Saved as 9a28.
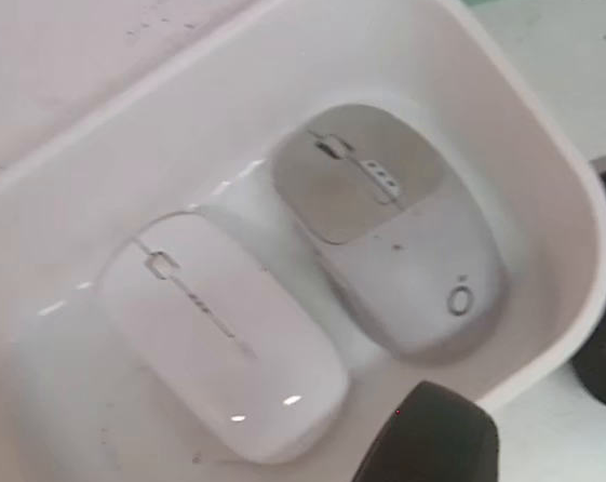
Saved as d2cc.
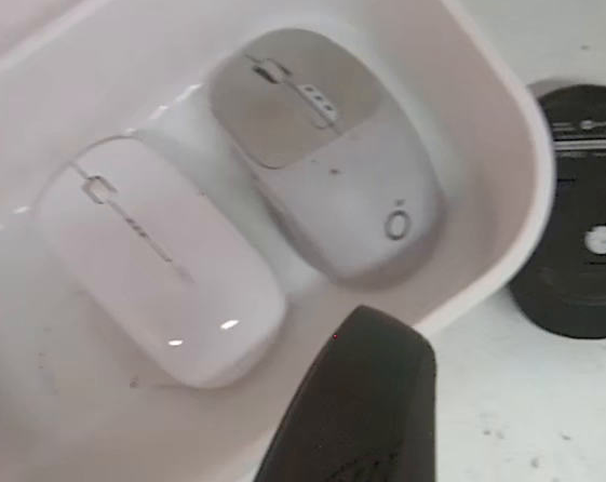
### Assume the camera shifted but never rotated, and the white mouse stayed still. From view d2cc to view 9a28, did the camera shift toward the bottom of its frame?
no

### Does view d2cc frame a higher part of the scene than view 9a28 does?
no

